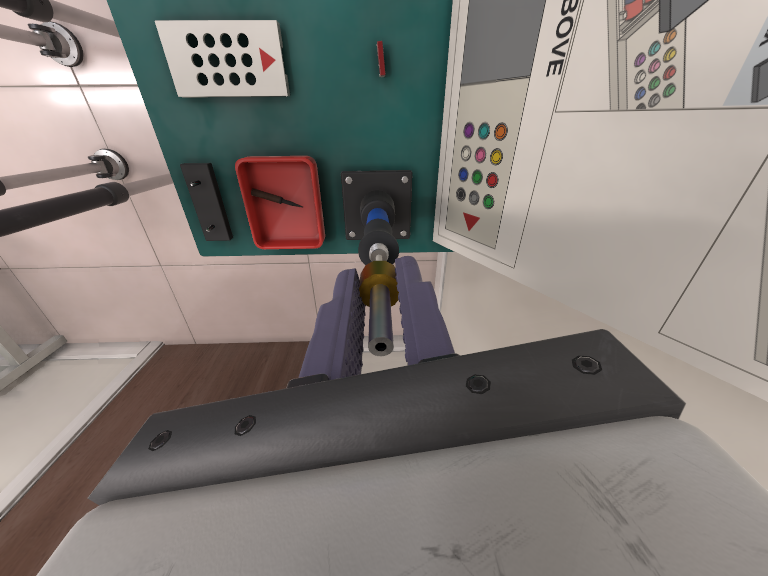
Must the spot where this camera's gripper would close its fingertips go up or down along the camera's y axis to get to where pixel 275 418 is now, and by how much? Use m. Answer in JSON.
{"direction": "down", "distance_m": 0.033}

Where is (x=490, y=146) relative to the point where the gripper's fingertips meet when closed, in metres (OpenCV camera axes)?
(0.079, -0.097, 0.053)

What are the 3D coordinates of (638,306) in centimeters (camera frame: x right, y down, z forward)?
(13.8, 1.0, 15.6)

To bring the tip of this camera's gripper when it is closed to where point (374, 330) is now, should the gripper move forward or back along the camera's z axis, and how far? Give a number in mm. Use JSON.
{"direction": "back", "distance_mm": 43}

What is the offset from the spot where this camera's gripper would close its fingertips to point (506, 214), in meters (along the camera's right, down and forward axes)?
(0.092, -0.049, 0.057)

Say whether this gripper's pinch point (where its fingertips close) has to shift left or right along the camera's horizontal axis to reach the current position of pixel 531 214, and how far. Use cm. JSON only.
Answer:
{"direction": "right", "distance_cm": 10.2}

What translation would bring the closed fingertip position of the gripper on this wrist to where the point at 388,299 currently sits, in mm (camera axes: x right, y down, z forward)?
(4, 10, -22)

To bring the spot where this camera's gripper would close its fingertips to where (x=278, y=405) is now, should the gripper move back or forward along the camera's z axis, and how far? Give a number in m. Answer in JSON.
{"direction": "back", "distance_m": 0.088}

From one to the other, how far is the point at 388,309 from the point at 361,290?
2.3 cm

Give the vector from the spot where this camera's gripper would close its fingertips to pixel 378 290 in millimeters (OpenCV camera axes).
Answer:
(0, 6, -19)

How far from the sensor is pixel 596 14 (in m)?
0.138

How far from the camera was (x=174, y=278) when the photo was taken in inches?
47.34

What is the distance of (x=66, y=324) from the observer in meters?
1.307

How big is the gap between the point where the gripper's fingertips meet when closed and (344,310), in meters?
0.041

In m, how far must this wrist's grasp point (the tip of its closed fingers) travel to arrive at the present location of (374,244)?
0.034

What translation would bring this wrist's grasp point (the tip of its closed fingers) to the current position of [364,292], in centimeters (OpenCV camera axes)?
(-0.7, 0.7, -1.2)

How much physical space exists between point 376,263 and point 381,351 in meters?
0.052

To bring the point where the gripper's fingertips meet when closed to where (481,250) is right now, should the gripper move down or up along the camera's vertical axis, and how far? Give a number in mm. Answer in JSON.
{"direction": "up", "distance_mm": 27}

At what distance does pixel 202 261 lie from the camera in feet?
3.828
